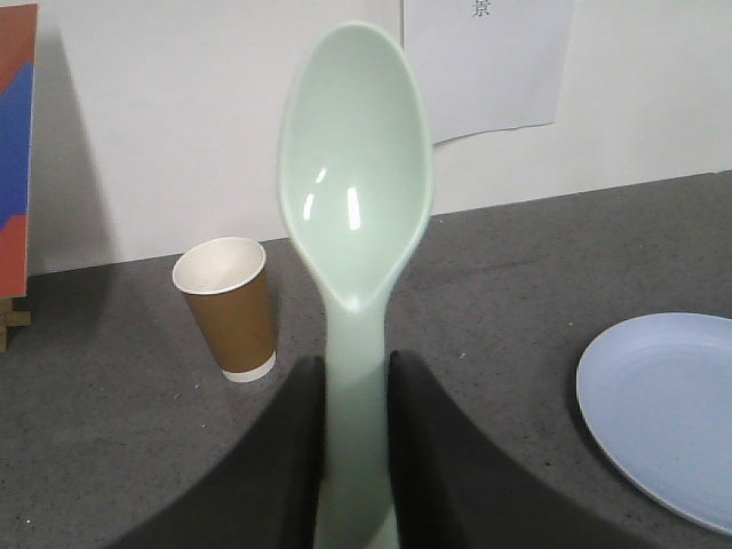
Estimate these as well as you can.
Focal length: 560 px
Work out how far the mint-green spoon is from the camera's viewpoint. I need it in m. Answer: 0.128
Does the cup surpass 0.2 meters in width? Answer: Nope.
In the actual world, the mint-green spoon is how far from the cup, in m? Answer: 0.403
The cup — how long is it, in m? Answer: 0.145
